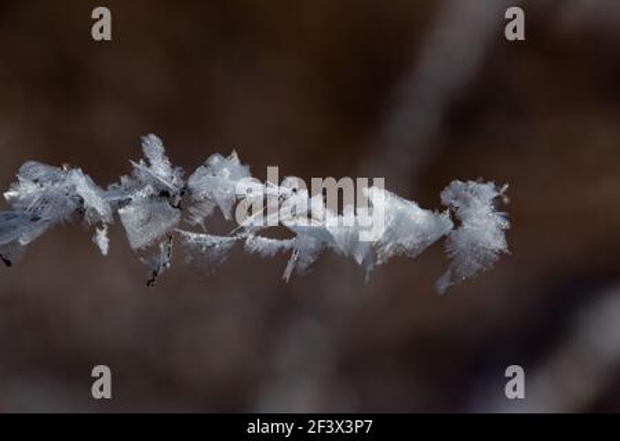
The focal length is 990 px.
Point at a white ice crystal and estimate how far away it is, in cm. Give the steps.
Pixel: (473, 230)
Endpoints: (465, 279), (481, 182)
Apparent span = √((481 - 465)² + (279 - 182)²) = 98 px
Real span ≈ 1.0 cm
Depth = focal length · real span / apparent span = 990 · 1.0 / 98 = 10.1 cm
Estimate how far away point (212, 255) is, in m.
0.10
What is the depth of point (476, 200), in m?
0.10
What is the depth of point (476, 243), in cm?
10.0
